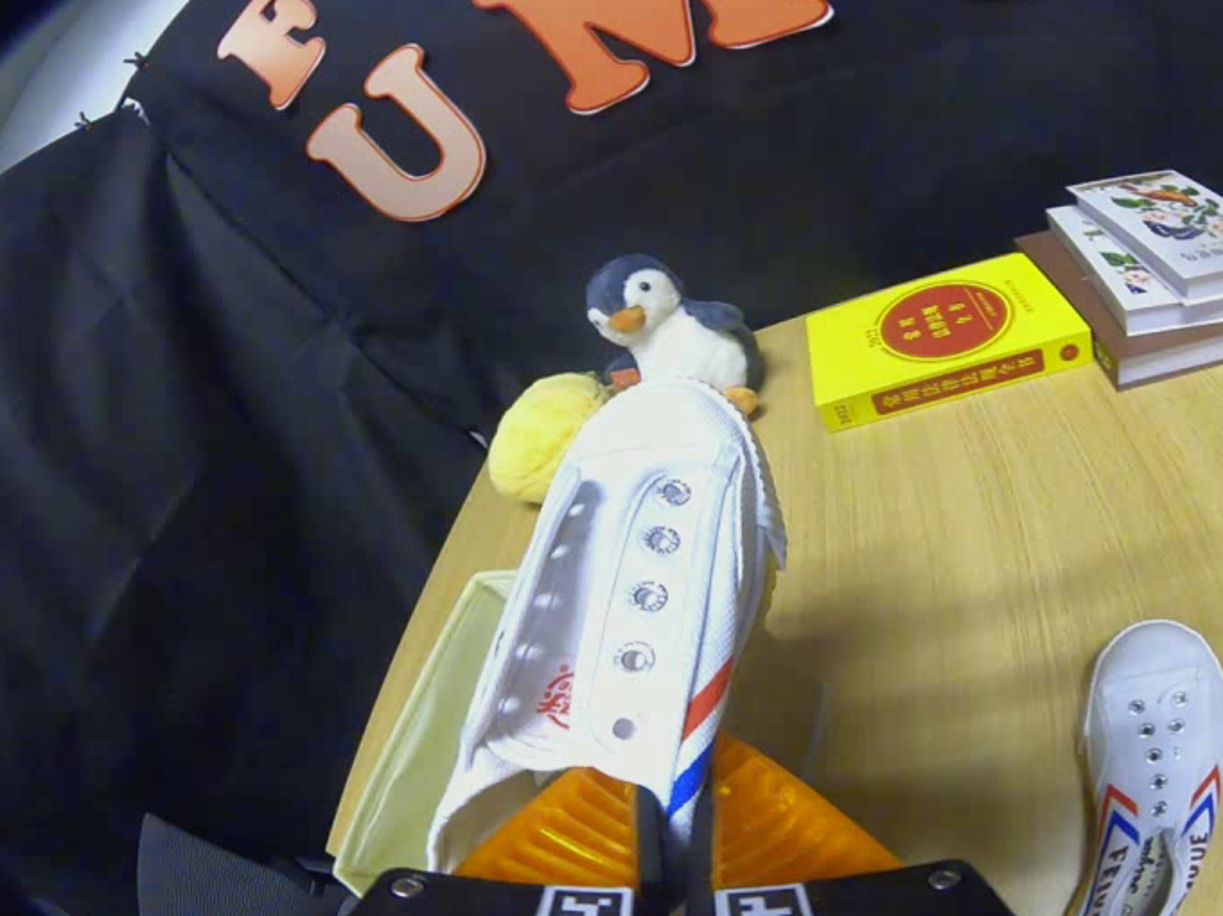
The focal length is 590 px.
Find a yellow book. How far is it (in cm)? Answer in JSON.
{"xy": [968, 329], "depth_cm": 49.0}
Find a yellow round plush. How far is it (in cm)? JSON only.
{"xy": [537, 428], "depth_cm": 64.4}
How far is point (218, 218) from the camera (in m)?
0.810
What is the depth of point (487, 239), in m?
0.856
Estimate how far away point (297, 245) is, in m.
0.904
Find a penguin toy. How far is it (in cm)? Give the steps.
Pixel: (681, 334)
Opposite edges: (588, 309), (759, 350)
Apparent size = √((759 - 588)² + (350 - 309)²) = 176 px
Actual size ≈ 19.0 cm
Depth = focal length × actual size / apparent size = 590 × 19.0 / 176 = 63.7 cm
